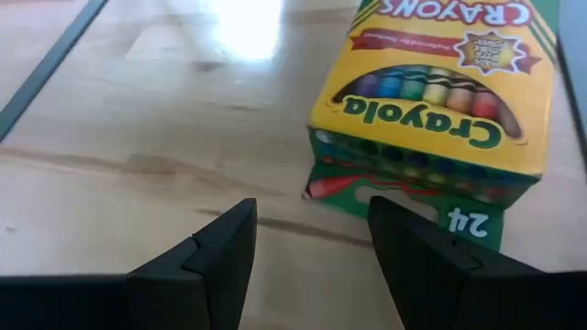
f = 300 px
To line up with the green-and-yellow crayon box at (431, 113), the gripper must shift right.
